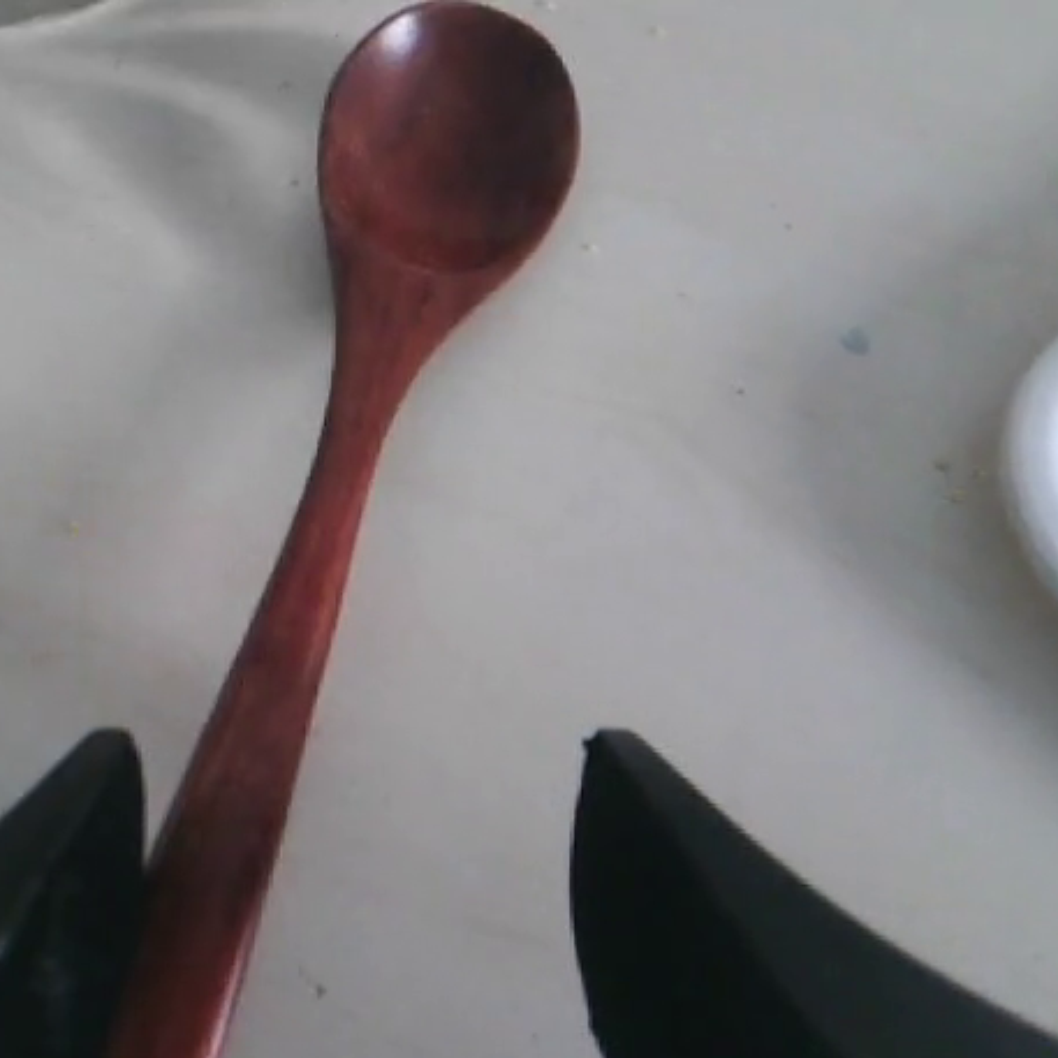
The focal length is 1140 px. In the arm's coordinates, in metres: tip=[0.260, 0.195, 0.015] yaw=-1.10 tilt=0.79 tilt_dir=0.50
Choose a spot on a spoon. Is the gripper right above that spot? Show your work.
Spoon: pixel (450, 140)
Where the gripper would land: (365, 853)
Gap right in the picture ≈ 0.012 m
Gap up in the picture ≈ 0.111 m
Picture right, in the arm's axes = (cos(yaw), sin(yaw)) = (cos(-1.10), sin(-1.10)) = (0.454, -0.891)
Picture up, in the arm's axes = (-sin(yaw), cos(yaw)) = (0.891, 0.454)
Move = gap right × picture right + gap up × picture up = 0.012 × (0.454, -0.891) + 0.111 × (0.891, 0.454) = (0.104, 0.040) m
New position = tip + move = (0.260, 0.195) + (0.104, 0.040) = (0.364, 0.235) m
Distance to move = √(0.104² + 0.040²) = 0.111 m
Lined up (within 0.02 m)? 0.111 ≥ 0.02, so no
